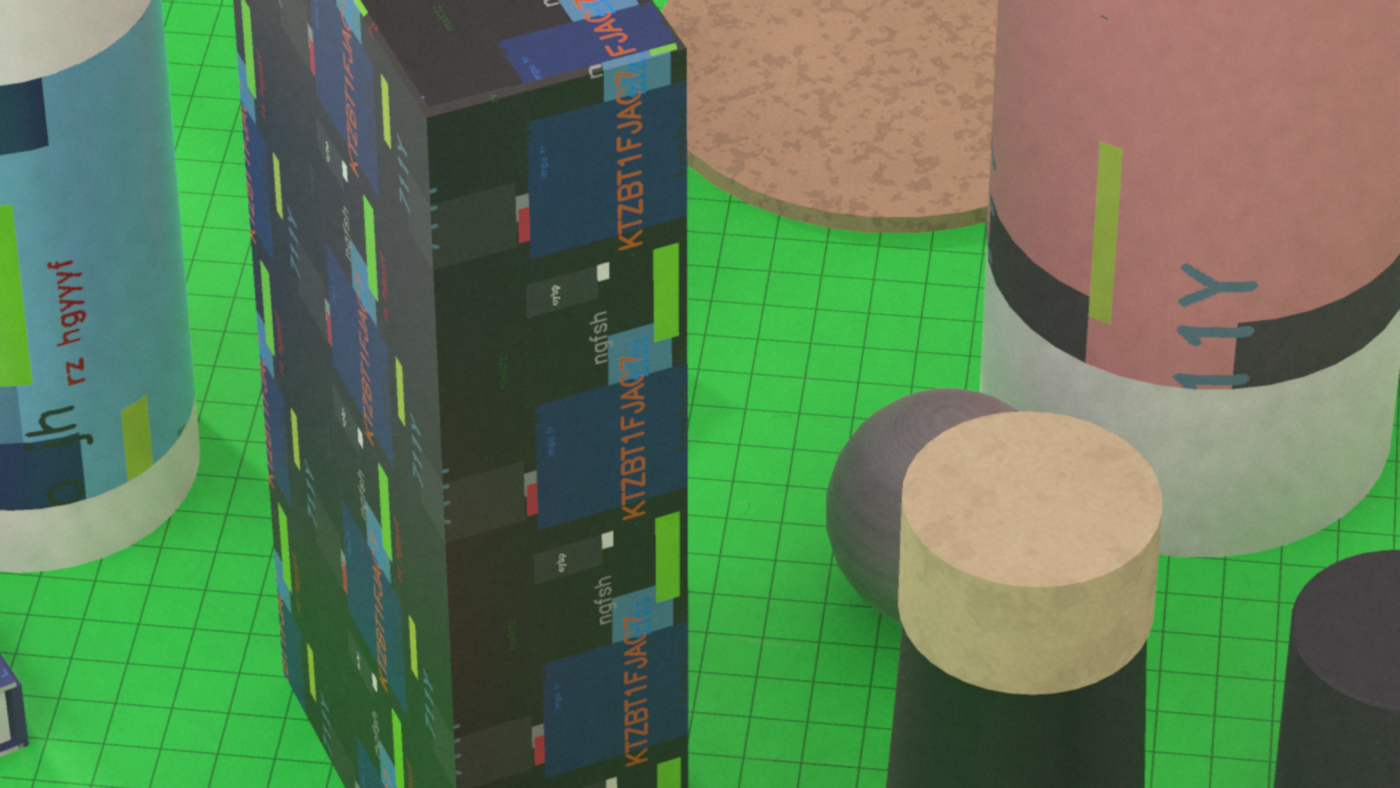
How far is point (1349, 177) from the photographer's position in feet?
2.87

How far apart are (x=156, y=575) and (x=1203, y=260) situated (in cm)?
19.5

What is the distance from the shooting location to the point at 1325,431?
3.001 ft

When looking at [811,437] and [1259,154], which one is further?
[811,437]

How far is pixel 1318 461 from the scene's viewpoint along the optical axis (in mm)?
919

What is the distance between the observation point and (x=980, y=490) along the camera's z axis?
0.60 metres

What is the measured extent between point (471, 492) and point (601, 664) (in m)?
0.05

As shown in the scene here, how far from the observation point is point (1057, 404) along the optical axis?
0.92 meters

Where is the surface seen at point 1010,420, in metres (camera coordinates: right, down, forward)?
(0.036, 0.003, 0.606)

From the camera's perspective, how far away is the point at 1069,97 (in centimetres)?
87.2

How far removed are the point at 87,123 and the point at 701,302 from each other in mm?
156

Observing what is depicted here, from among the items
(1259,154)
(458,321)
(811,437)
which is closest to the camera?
(458,321)

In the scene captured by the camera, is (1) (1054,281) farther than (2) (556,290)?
Yes

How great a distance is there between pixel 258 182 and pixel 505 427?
0.267 feet

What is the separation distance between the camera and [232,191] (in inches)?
39.53

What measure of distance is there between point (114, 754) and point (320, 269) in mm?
127

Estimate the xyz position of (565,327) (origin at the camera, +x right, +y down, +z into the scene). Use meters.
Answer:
(-0.020, -0.010, 0.757)

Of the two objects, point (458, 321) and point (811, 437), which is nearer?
point (458, 321)

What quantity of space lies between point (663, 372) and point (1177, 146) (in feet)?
0.44

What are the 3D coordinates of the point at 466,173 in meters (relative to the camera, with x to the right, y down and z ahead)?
(-0.033, -0.031, 0.730)

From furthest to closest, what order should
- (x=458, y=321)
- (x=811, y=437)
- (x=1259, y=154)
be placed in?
(x=811, y=437) > (x=1259, y=154) > (x=458, y=321)

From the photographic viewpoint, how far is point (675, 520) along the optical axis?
2.597 feet

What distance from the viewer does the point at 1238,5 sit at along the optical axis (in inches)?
33.25
